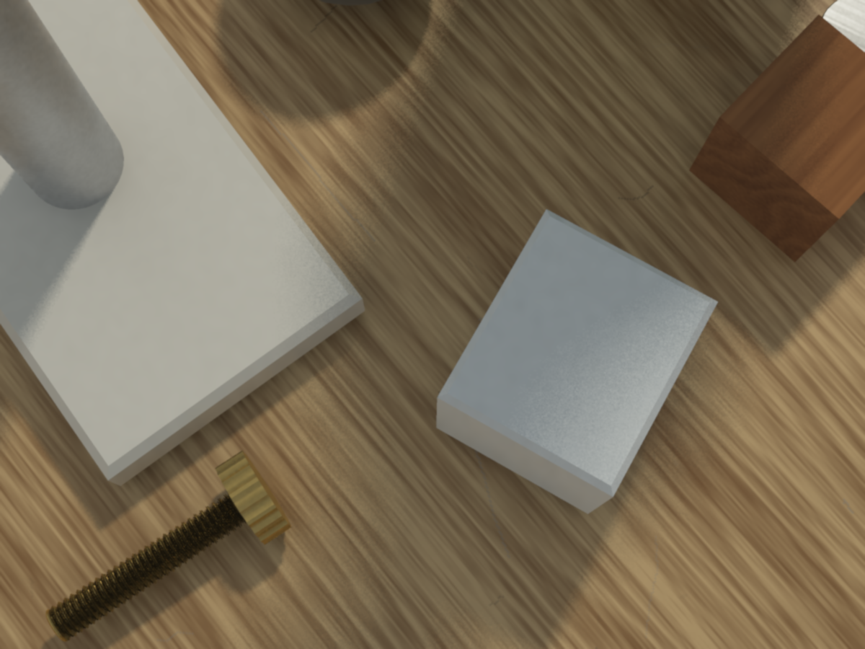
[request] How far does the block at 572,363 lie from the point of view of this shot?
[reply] around 24.0 centimeters
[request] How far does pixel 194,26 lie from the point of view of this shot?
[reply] around 30.0 centimeters
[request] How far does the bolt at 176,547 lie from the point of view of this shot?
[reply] around 26.1 centimeters
